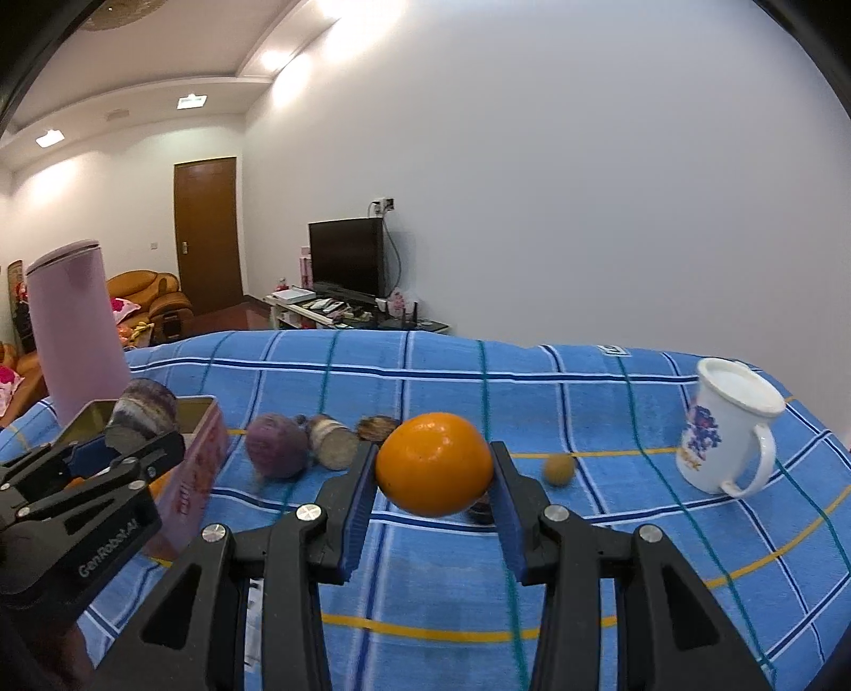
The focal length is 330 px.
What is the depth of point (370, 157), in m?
1.68
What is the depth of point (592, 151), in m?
0.91
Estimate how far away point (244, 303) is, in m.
3.90
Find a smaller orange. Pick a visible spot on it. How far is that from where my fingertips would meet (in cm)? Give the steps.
Where the fingertips would meet: at (432, 456), depth ≈ 12.9 cm
Smaller orange: at (435, 464), depth ≈ 9.4 cm
Forward = object depth - fingertip depth = 9.4 - 12.9 = -3.5 cm
Right of the fingertips ≈ 0.1 cm
Down from the fingertips ≈ -0.8 cm
Straight-line distance = √(forward² + right² + down²) = √((-3.5)² + 0.1² + (-0.8)²) = 3.6 cm
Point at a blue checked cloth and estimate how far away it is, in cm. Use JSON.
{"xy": [420, 617], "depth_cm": 13.8}
